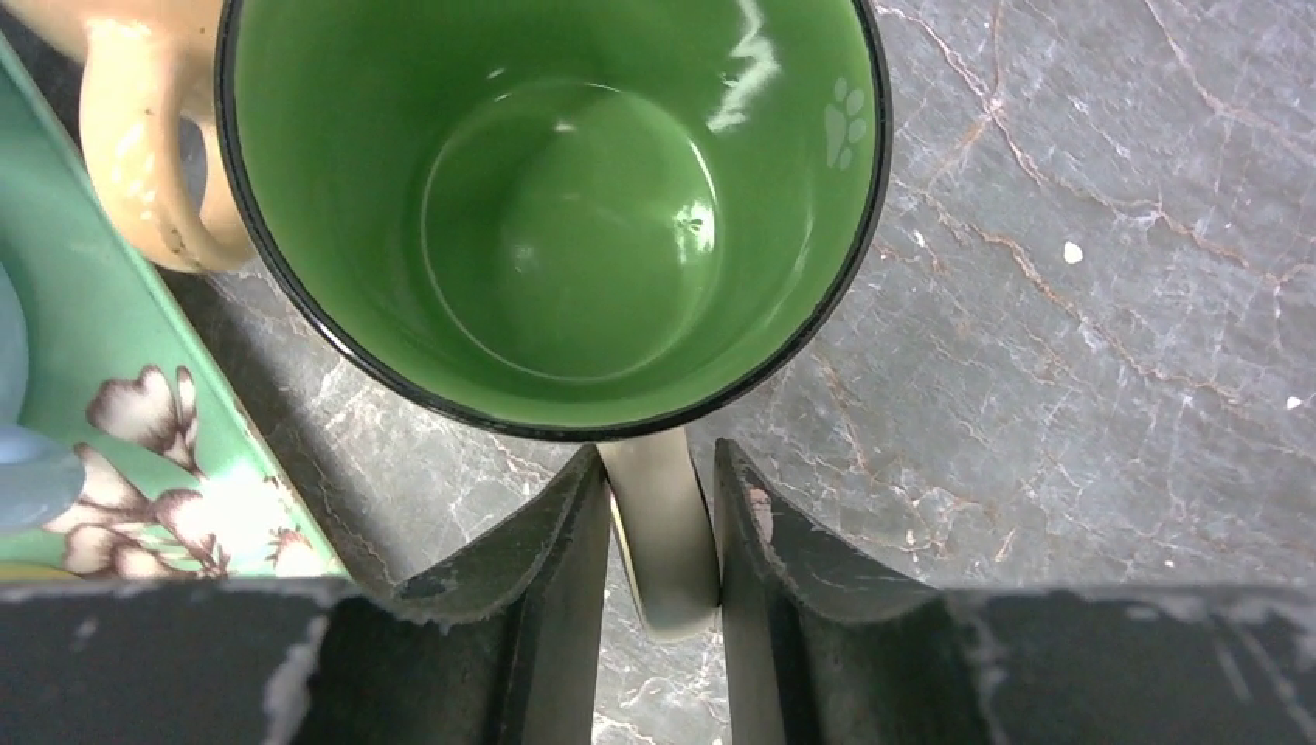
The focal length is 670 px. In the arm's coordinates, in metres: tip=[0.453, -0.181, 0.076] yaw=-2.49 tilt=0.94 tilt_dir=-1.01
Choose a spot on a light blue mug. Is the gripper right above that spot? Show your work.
Light blue mug: pixel (42, 474)
Going straight down, the gripper lands at: (659, 458)
Offset right in the image ~ -0.144 m
Offset up in the image ~ -0.004 m
Image right, in the arm's axes = (cos(yaw), sin(yaw)) = (cos(-2.49), sin(-2.49)) = (-0.795, -0.606)
Image up, in the arm's axes = (-sin(yaw), cos(yaw)) = (0.606, -0.795)
Move = offset right * image right + offset up * image up = -0.144 * (-0.795, -0.606) + (-0.004) * (0.606, -0.795) = (0.112, 0.090) m
New position = tip + move = (0.453, -0.181) + (0.112, 0.090) = (0.565, -0.091) m
Distance to move = sqrt(0.112**2 + 0.090**2) = 0.144 m
Lined up (within 0.02 m)? 0.144 >= 0.02, so no
